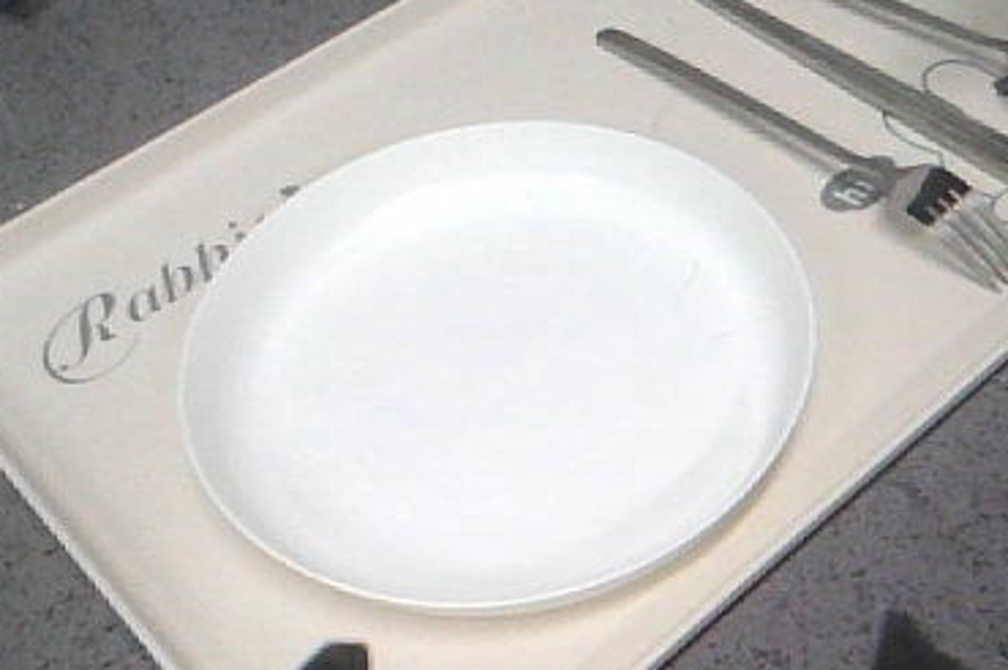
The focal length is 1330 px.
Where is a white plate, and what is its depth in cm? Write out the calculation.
Pixel: (505, 358)
Edges: (180, 378), (812, 355)
Size in pixels = √((812 − 180)² + (378 − 355)²) = 632 px
Real size ≈ 18.2 cm
Depth = focal length × real size ÷ size in pixels = 1330 × 18.2 ÷ 632 = 38.3 cm
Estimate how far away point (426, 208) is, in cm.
44.0
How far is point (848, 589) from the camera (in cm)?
34.9
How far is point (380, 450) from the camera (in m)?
0.385
